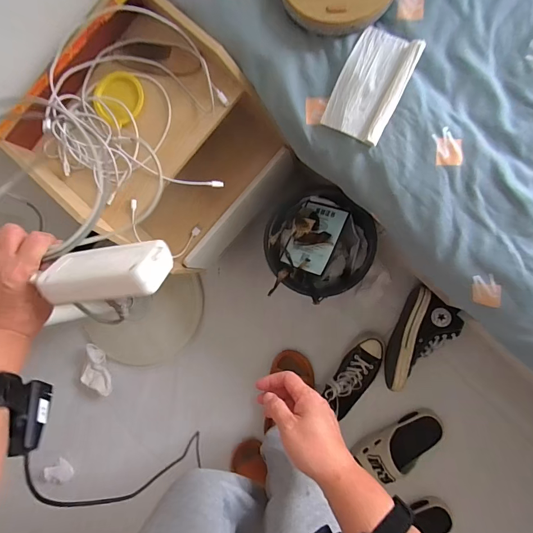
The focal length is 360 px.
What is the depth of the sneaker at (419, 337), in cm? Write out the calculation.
Edge pixels: (447, 304), (387, 388)
Physical size across the line of sight ≈ 26.5 cm
Size in the image = √((447 − 387)² + (388 − 304)²) = 103 px
Depth = focal length × physical size / size in the image = 360 × 26.5 / 103 = 92.6 cm
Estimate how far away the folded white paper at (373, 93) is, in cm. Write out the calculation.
Edge pixels: (395, 35), (346, 135)
Physical size across the line of sight ≈ 16.2 cm
Size in the image = √((395 − 346)² + (135 − 35)²) = 111 px
Depth = focal length × physical size / size in the image = 360 × 16.2 / 111 = 52.5 cm
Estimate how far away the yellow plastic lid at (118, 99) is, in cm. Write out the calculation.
Edge pixels: (119, 71), (119, 128)
Physical size across the line of sight ≈ 10.0 cm
Size in the image = 128 − 71 = 57 px
Depth = focal length × physical size / size in the image = 360 × 10.0 / 57 = 63.2 cm
